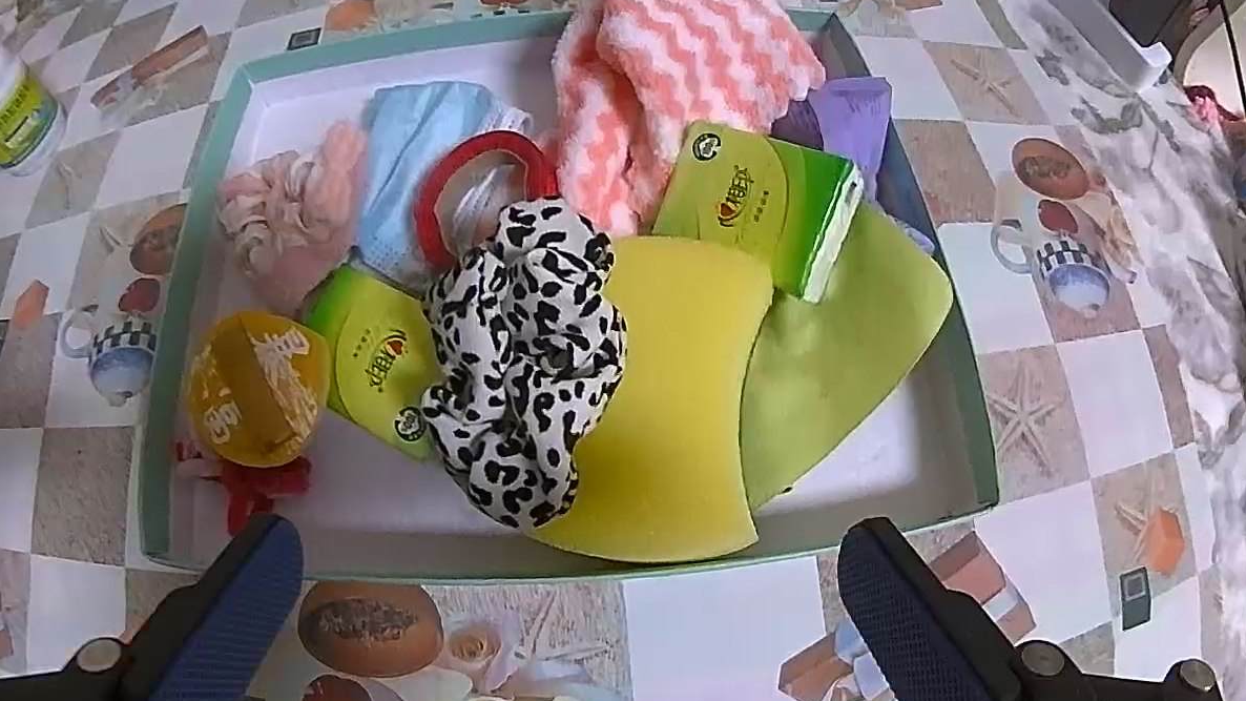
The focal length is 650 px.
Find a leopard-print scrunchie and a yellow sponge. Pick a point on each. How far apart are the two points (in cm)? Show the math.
Leopard-print scrunchie: at (522, 346), depth ≈ 17.1 cm
Yellow sponge: at (659, 388), depth ≈ 18.3 cm
Gap across the image ≈ 4.0 cm
Depth gap = 18.3 - 17.1 = 1.2 cm
Total distance = sqrt(gap across the image^2 + depth gap^2) = sqrt(4.0^2 + 1.2^2) = 4.2 cm
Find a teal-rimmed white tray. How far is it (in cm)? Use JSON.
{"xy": [191, 262], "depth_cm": 23.5}
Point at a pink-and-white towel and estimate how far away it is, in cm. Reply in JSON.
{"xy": [680, 73], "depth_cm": 21.3}
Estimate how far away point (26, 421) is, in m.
0.236
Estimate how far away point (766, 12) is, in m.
0.239
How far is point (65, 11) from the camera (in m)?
0.392
